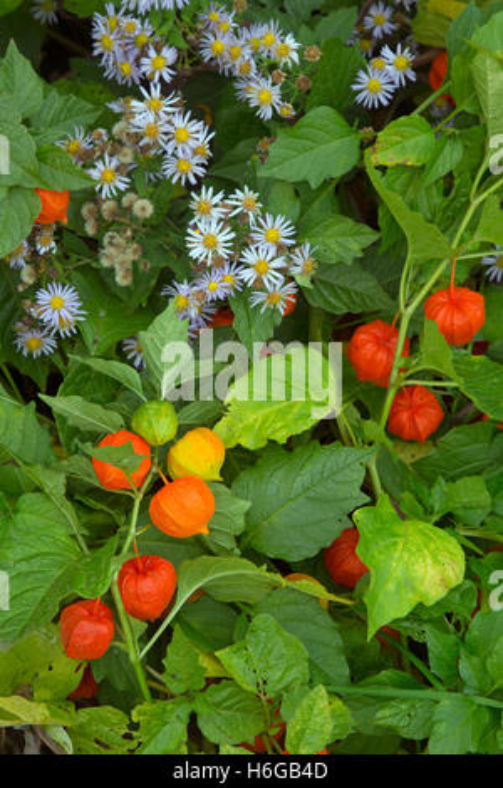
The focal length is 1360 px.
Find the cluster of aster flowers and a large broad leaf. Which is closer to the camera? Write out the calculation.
Cluster of aster flowers: at (238, 257), depth ≈ 104.5 cm
Large broad leaf: at (404, 562), depth ≈ 91.9 cm
Compare the depths: 91.9 < 104.5
Closer: large broad leaf
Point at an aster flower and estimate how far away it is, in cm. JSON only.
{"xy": [59, 307], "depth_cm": 105.7}
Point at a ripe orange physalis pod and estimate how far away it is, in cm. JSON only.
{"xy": [146, 585], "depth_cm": 92.5}
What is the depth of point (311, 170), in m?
1.044
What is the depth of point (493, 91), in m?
0.986
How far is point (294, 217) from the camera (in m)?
1.060
